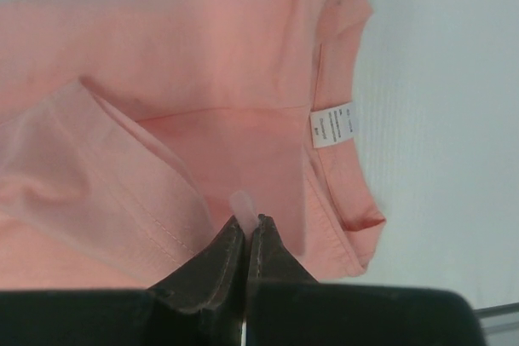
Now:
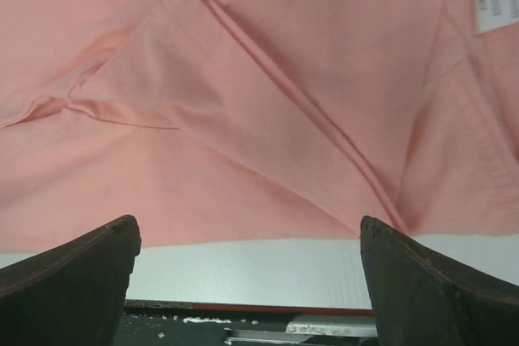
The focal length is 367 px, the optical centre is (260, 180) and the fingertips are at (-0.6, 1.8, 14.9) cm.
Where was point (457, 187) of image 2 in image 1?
[308, 249]
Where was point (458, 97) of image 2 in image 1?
[305, 189]
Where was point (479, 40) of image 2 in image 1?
[315, 152]
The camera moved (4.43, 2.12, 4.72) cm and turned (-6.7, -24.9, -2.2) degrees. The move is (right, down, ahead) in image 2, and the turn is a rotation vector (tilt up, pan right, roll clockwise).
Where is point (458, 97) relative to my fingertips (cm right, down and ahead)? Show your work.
In image 1: (305, 189)
Lens distortion: small
Without the rotation = (305, 189) rotated by (6.7, 24.9, 2.2) degrees = (490, 149)
Shift in y = 149 - 97 = 52 px
Pixels from centre = 149 - 180 = -31 px
Depth = (focal length × move down - pixels from centre × move ahead) / shift = (367 × 2.12 - (-31) × 4.72) / 52 = (778.04 - (-146.32)) / 52 = 924.36 / 52 = 17.8 cm
Right of the camera = (x - centre x) × depth / focal length = (458 - 260) × 17.8 / 367 = 9.6 cm
Down from the camera = (y - centre y) × depth / focal length = (97 - 180) × 17.8 / 367 = -4.0 cm
From the fingertips = (right, down, depth) - fingertips = (9.6, -4.0, 17.8) - (-0.6, 1.8, 14.9) = (10.2, -5.8, 2.9) cm
Would the fingertips close on that exact spot? no
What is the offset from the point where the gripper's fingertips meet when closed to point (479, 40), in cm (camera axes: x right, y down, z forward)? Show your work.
In image 1: (315, 152)
Lens distortion: small
Without the rotation = (315, 152) rotated by (6.7, 24.9, 2.2) degrees = (508, 104)
Shift in y = 104 - 40 = 64 px
Pixels from centre = 104 - 180 = -76 px
Depth = (focal length × move down - pixels from centre × move ahead) / shift = (367 × 2.12 - (-76) × 4.72) / 64 = (778.04 - (-358.72)) / 64 = 1136.76 / 64 = 17.8 cm
Right of the camera ≈ 10.8 cm
Down from the camera ≈ -6.9 cm
From the fingertips = (right, down, depth) - fingertips = (10.8, -6.9, 17.8) - (-0.6, 1.8, 14.9) = (11.4, -8.7, 2.9) cm
Would the fingertips close on that exact spot? no
